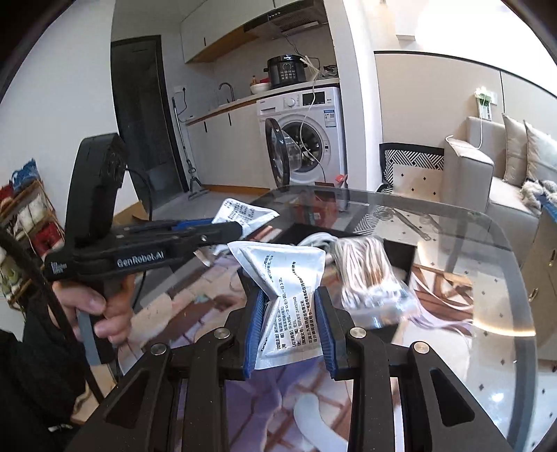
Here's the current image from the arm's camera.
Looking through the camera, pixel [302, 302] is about 0.12 m away.
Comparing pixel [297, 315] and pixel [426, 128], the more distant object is pixel [426, 128].
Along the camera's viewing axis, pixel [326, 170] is 1.29 m out.
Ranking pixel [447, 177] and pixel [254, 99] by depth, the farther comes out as pixel [254, 99].
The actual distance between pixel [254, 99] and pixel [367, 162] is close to 0.97 m.
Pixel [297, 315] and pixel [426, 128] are 1.73 m apart.
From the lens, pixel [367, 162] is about 1.18 m away.
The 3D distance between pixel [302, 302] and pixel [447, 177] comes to 1.40 m.
